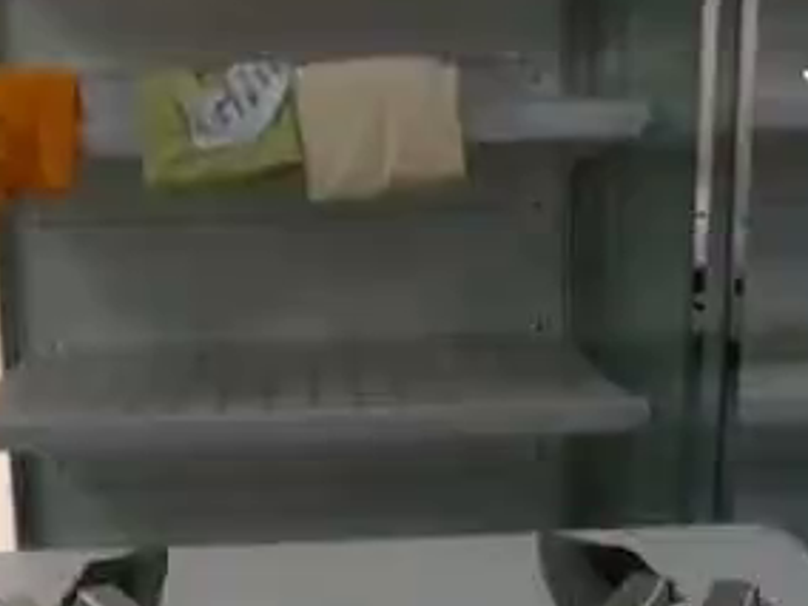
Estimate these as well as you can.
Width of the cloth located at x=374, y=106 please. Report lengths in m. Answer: 0.184 m
